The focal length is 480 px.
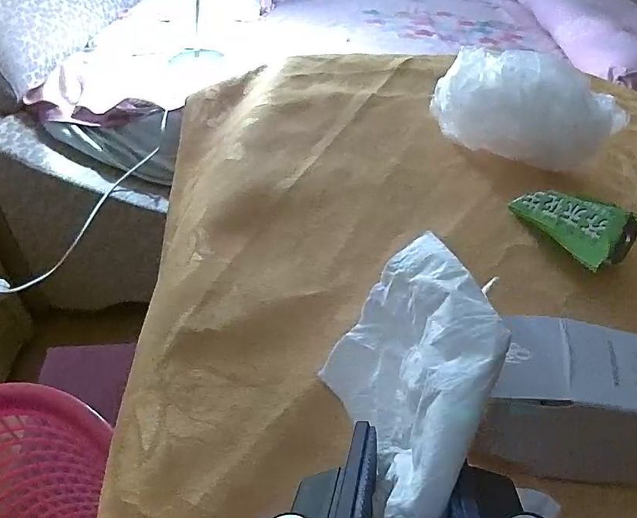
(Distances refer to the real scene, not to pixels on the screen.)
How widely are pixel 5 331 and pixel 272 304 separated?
3.060 feet

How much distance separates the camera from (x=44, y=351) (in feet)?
2.993

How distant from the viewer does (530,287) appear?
17.8 centimetres

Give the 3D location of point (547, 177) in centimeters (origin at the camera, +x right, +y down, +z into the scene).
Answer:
(12.4, -4.8, 24.0)

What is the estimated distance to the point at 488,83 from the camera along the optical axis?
0.705 ft

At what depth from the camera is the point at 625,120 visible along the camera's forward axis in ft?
0.771

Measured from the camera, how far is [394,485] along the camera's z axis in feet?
0.300

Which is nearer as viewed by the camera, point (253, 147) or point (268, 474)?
point (268, 474)

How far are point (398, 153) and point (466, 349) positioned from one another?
0.171m

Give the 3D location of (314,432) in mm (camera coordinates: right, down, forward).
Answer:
(-2, 50, 134)

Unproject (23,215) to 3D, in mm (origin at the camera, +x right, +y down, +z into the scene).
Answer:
(-563, -100, 777)

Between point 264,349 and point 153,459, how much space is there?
52 millimetres

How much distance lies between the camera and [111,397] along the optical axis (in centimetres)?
41.4

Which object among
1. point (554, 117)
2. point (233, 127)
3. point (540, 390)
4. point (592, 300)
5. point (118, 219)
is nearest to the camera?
point (540, 390)

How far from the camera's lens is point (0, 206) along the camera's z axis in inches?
30.09

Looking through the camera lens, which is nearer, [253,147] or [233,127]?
[253,147]

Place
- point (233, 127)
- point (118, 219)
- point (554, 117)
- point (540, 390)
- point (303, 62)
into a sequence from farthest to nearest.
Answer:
1. point (118, 219)
2. point (303, 62)
3. point (233, 127)
4. point (554, 117)
5. point (540, 390)

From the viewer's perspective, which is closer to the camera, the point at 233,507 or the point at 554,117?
the point at 233,507

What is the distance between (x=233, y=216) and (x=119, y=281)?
76.6cm

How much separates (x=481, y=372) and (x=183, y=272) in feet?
0.428

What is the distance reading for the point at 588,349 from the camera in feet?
0.384

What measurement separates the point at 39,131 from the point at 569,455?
3.018 ft

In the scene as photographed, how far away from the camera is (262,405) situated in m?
0.140
